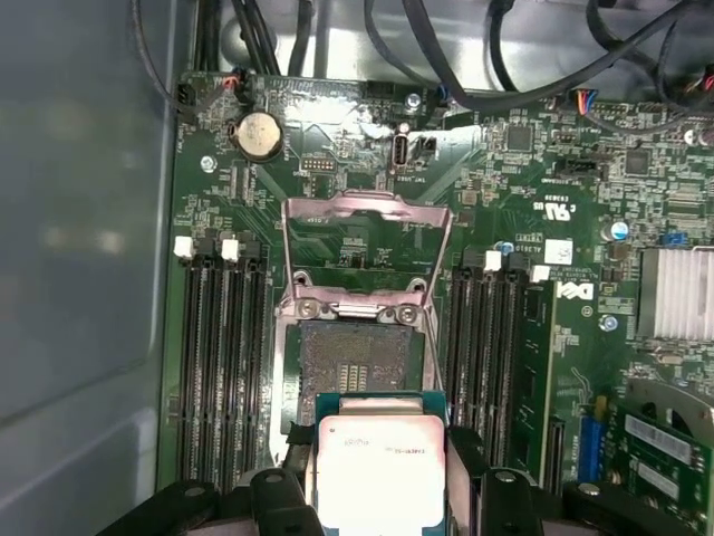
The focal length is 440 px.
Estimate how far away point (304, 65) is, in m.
0.23
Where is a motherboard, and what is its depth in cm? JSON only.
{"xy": [375, 237], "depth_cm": 21.1}
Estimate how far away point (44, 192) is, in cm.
12.5
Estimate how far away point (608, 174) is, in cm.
21.0
